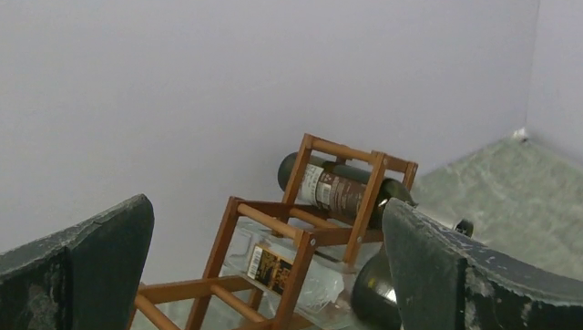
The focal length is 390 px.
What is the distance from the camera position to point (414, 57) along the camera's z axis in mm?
679

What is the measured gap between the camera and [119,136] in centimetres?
55.7

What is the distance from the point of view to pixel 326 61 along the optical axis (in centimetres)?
62.4

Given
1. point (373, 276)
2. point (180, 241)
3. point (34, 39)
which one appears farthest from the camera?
point (180, 241)

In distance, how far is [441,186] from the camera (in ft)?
2.518

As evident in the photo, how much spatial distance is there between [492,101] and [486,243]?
308 millimetres

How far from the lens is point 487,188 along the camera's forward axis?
73.7 centimetres

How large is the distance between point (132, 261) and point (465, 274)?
9.8 centimetres

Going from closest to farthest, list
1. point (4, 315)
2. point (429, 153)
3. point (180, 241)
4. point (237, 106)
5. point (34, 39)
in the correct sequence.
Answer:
1. point (4, 315)
2. point (34, 39)
3. point (237, 106)
4. point (180, 241)
5. point (429, 153)

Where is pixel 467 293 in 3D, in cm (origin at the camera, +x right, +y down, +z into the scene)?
(3.7, 2.7, 8.4)

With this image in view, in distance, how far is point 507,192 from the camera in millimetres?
716

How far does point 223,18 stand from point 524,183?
602 mm

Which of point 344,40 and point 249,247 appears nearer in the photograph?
point 249,247

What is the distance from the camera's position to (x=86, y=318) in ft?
0.316

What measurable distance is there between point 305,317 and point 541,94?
0.675 meters

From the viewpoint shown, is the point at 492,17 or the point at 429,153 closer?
the point at 492,17

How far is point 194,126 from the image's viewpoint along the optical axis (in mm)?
591

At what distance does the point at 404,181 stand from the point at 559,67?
419 mm

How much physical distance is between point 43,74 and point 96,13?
0.104 metres

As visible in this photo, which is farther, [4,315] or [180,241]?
[180,241]

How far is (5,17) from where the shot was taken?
0.451 m

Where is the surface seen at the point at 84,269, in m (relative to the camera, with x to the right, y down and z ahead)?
(-0.051, 0.025, 0.095)

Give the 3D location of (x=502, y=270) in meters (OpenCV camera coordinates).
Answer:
(0.044, 0.022, 0.083)
